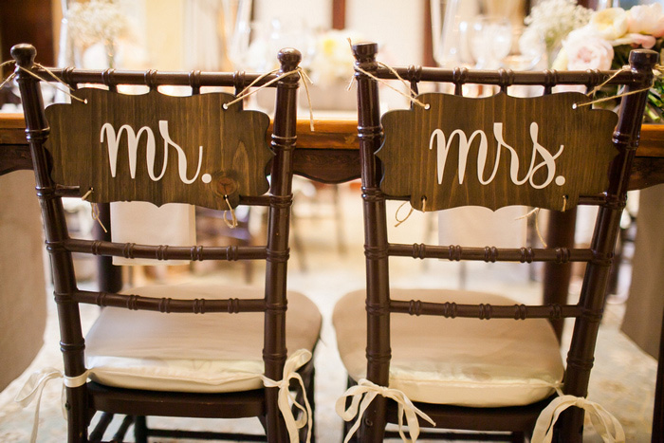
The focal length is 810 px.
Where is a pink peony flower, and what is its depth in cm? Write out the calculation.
Position in the image: (587, 51)
Endpoints: (562, 42), (612, 60)
Span in pixels = sqrt((612 - 562)^2 + (60 - 42)^2) = 53 px
Real span: about 10.2 cm
Distance from the camera = focal length * real span / span in pixels = 810 * 10.2 / 53 = 155.9 cm
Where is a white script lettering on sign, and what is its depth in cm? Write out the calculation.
Position in the image: (484, 152)
Endpoints: (429, 146), (555, 165)
Span in pixels = sqrt((555 - 429)^2 + (165 - 146)^2) = 127 px
Real span: about 18.2 cm
Distance from the camera = focal length * real span / span in pixels = 810 * 18.2 / 127 = 116.1 cm
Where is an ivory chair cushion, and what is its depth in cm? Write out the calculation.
Position in the image: (192, 342)
Endpoints: (85, 354), (319, 329)
Span in pixels = sqrt((319 - 85)^2 + (354 - 329)^2) = 235 px
Real span: about 38.4 cm
Distance from the camera = focal length * real span / span in pixels = 810 * 38.4 / 235 = 132.4 cm
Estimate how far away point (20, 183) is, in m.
1.75
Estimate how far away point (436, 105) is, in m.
1.14
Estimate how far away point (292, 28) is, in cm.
212.8
